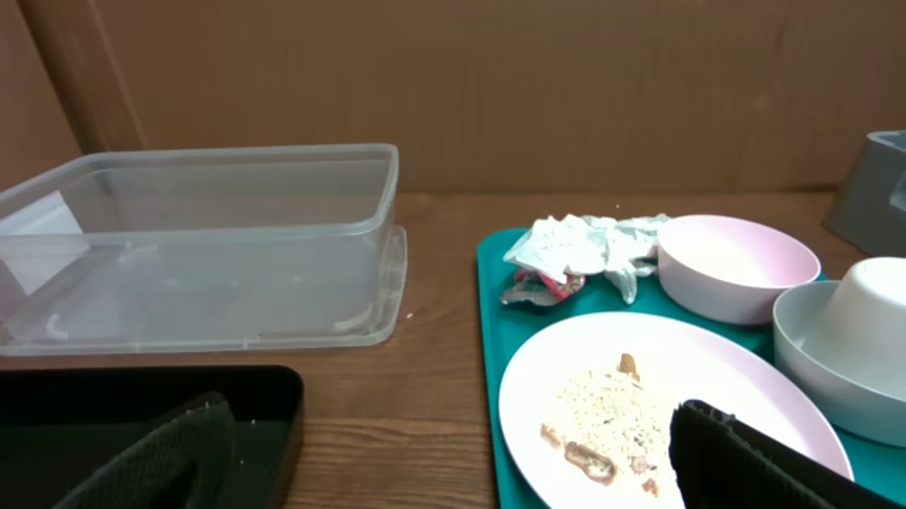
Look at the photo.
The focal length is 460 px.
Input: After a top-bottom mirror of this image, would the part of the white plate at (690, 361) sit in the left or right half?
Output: right
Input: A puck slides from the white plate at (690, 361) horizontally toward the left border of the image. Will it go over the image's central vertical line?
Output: yes
